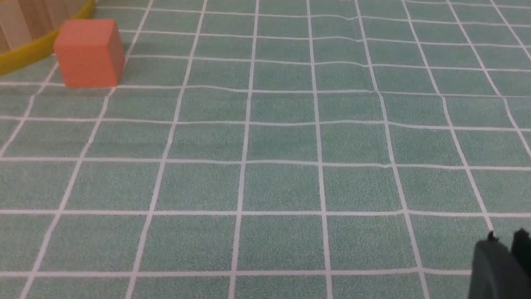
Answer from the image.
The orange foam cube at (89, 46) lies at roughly 32.6 centimeters from the camera.
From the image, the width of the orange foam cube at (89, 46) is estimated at 4.6 centimeters.
